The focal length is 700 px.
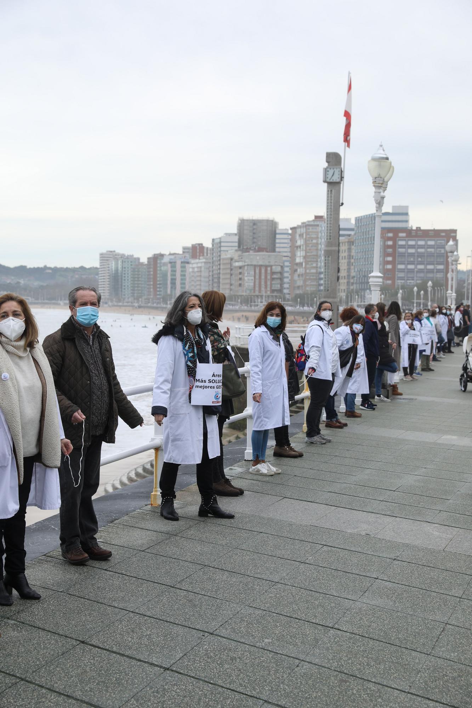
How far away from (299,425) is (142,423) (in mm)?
5415

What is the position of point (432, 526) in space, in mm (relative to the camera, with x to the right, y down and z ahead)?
(1446, 1270, 5172)

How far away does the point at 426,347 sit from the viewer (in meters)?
18.3

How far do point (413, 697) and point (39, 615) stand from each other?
185 centimetres

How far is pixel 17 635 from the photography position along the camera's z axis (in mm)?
3326

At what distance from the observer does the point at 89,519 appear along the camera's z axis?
443 cm

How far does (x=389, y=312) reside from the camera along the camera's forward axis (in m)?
13.8

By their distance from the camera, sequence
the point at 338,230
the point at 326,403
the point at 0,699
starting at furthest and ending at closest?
1. the point at 338,230
2. the point at 326,403
3. the point at 0,699

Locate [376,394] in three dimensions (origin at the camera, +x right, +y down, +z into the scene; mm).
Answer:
(2520, 720, 12602)

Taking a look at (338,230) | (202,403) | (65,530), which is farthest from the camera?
(338,230)

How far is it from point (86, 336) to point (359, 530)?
7.76 feet

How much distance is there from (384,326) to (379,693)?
32.1 feet

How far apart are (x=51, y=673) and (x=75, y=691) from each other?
19 centimetres

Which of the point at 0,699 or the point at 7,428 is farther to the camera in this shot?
the point at 7,428

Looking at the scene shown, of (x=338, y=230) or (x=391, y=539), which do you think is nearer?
(x=391, y=539)

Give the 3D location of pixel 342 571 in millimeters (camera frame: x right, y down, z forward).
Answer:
(640, 1302, 4207)

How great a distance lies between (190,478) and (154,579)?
8.33ft

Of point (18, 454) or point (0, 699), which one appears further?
point (18, 454)

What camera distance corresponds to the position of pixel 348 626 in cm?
349

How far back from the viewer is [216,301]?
5.64 meters

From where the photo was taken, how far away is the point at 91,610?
142 inches

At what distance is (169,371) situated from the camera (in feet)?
16.4

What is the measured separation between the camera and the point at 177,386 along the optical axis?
507 centimetres
